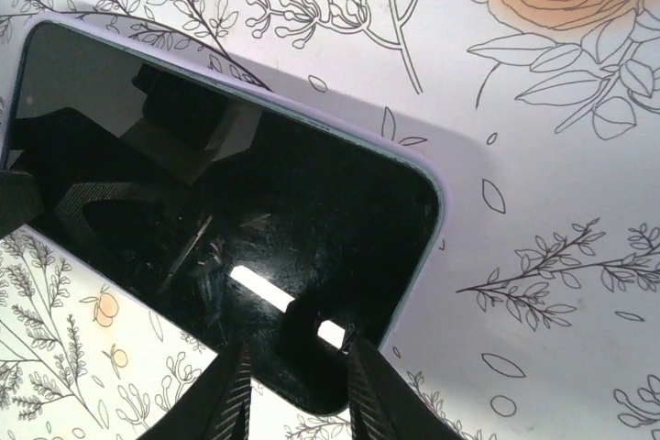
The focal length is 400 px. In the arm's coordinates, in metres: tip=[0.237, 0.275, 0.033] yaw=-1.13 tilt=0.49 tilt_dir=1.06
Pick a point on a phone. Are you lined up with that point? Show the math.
Phone: at (247, 210)
Going straight down, the gripper lands at: (324, 337)
Gap right in the image ≈ -0.022 m
Gap up in the image ≈ 0.037 m
Image right, in the arm's axes = (cos(yaw), sin(yaw)) = (cos(-1.13), sin(-1.13)) = (0.427, -0.904)
Image up, in the arm's axes = (-sin(yaw), cos(yaw)) = (0.904, 0.427)
Move = gap right × image right + gap up × image up = -0.022 × (0.427, -0.904) + 0.037 × (0.904, 0.427) = (0.024, 0.036) m
New position = tip + move = (0.237, 0.275) + (0.024, 0.036) = (0.261, 0.311) m
Length of the move = √(0.024² + 0.036²) = 0.043 m
Lined up (within 0.02 m)? 0.043 ≥ 0.02, so no
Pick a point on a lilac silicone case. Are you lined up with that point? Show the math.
Lilac silicone case: at (312, 116)
Going straight down, the gripper lands at: (324, 337)
Gap right in the image ≈ -0.003 m
Gap up in the image ≈ 0.063 m
Image right, in the arm's axes = (cos(yaw), sin(yaw)) = (cos(-1.13), sin(-1.13)) = (0.427, -0.904)
Image up, in the arm's axes = (-sin(yaw), cos(yaw)) = (0.904, 0.427)
Move = gap right × image right + gap up × image up = -0.003 × (0.427, -0.904) + 0.063 × (0.904, 0.427) = (0.056, 0.030) m
New position = tip + move = (0.237, 0.275) + (0.056, 0.030) = (0.293, 0.305) m
Length of the move = √(0.056² + 0.030²) = 0.064 m
Lined up (within 0.02 m)? 0.064 ≥ 0.02, so no
